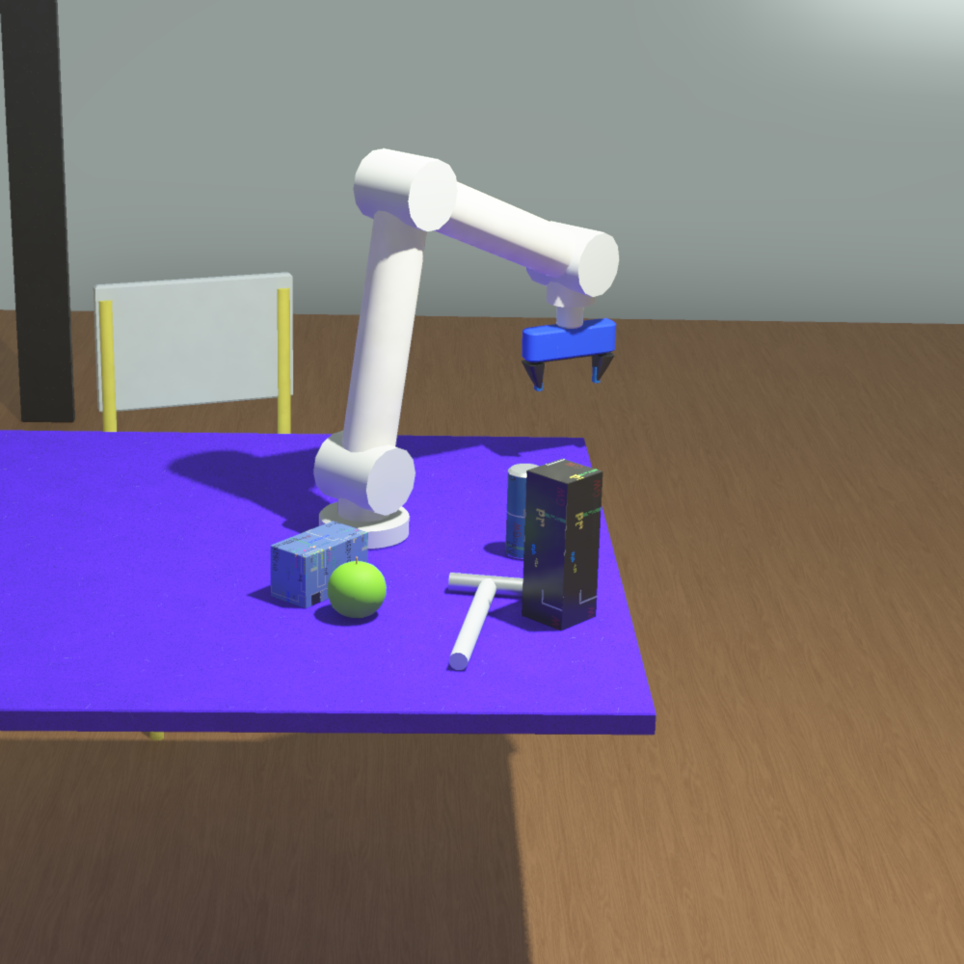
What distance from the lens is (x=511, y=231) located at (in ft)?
10.282

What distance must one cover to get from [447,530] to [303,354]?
12.519 feet

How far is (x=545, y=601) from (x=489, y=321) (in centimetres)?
458.9

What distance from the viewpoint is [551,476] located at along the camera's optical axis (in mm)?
2743

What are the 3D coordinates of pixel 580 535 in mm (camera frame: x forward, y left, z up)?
(2769, -132, -71)

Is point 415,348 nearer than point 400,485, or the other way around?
point 400,485

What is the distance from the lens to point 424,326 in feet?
23.777

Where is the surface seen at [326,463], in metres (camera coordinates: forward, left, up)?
(3.059, 0.229, 0.028)

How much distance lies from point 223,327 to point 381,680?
190.4 centimetres

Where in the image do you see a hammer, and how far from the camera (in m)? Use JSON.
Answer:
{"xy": [477, 608], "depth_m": 2.792}

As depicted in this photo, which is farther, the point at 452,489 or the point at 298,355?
the point at 298,355

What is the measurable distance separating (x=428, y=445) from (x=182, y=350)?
1047 millimetres

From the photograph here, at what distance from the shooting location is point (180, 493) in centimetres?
326.2

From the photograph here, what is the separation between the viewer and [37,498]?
322.2 centimetres

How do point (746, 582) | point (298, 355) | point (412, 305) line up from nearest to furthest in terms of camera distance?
1. point (412, 305)
2. point (746, 582)
3. point (298, 355)

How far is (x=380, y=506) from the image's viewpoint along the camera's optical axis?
3039 mm

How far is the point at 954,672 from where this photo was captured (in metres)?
4.626

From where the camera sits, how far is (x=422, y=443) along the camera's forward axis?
352.0cm
